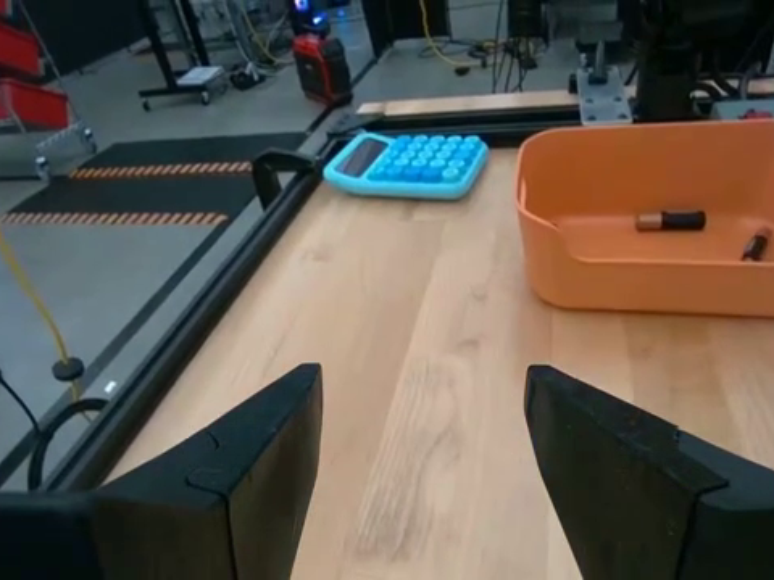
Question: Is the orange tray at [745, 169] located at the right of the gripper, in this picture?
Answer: yes

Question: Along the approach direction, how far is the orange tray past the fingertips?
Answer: 29.9 centimeters

